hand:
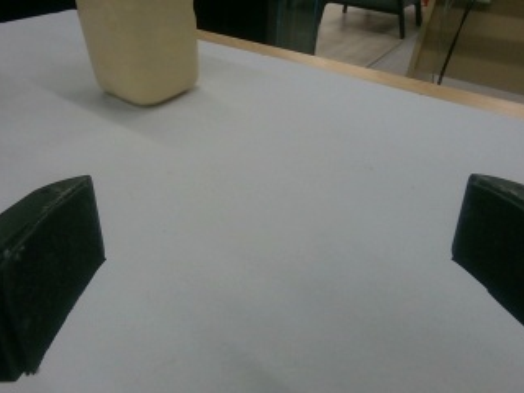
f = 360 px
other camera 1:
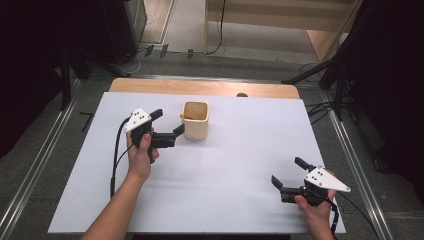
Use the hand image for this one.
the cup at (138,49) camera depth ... 29.7 centimetres
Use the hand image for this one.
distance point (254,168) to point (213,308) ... 12.2 centimetres
